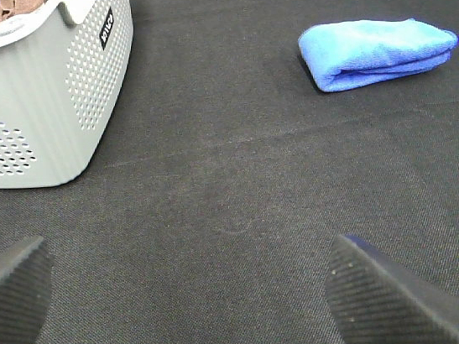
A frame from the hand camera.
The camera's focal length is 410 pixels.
Give the straight-line distance between the perforated grey basket at (x=48, y=117) and the tool tip. No need to be exact. ~27 cm
